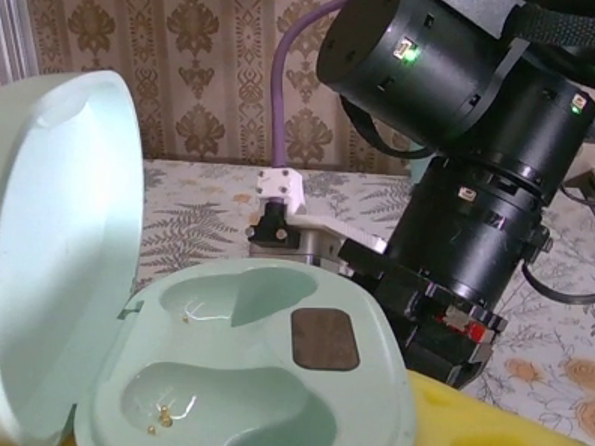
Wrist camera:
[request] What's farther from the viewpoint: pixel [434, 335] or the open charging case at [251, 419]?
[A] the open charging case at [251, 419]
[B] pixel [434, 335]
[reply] B
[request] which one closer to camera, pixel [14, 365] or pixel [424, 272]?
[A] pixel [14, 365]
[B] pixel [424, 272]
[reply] A
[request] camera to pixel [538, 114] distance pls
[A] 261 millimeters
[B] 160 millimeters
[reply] A
